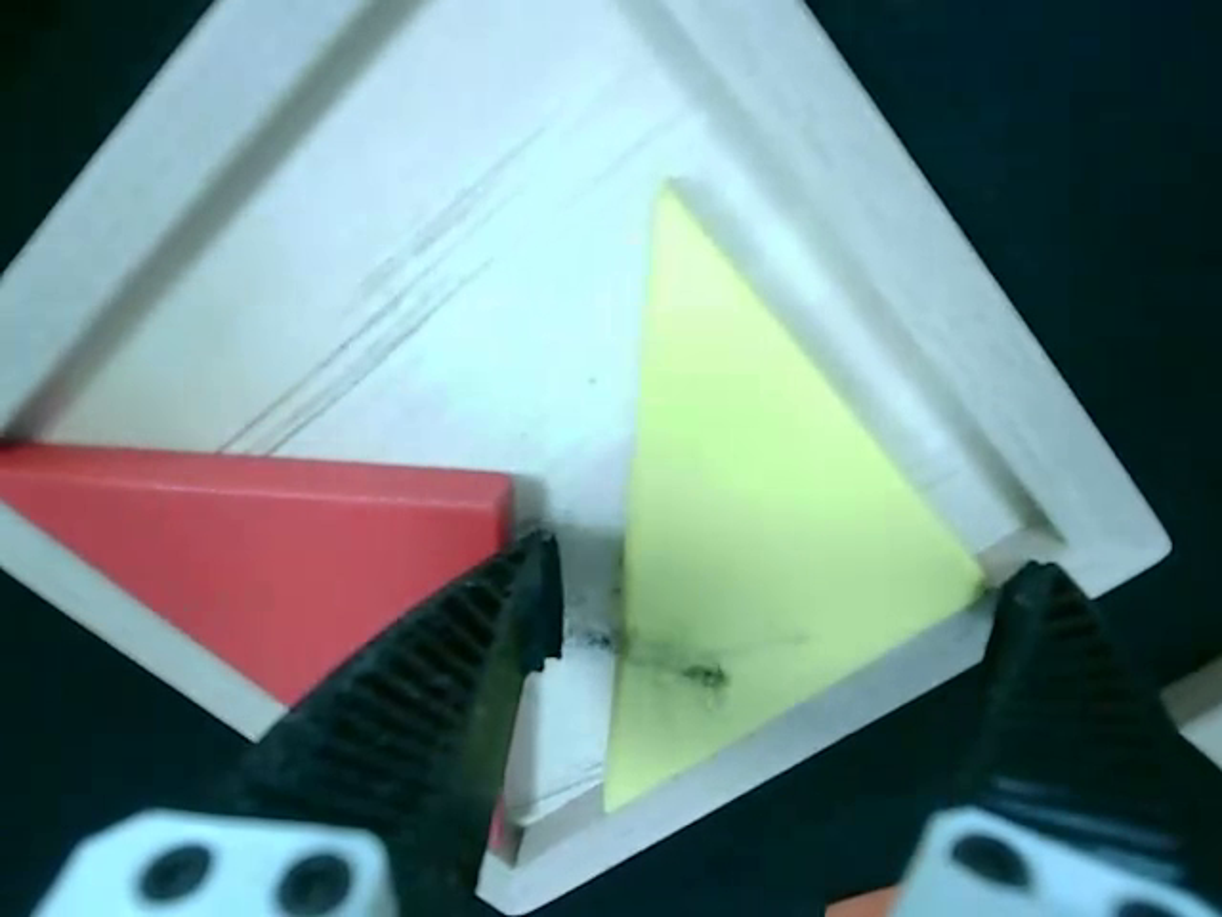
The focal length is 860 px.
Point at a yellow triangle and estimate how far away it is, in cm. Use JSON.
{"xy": [755, 480], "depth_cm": 12.7}
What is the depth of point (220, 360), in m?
0.121
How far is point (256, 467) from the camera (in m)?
0.128
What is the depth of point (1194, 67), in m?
0.101
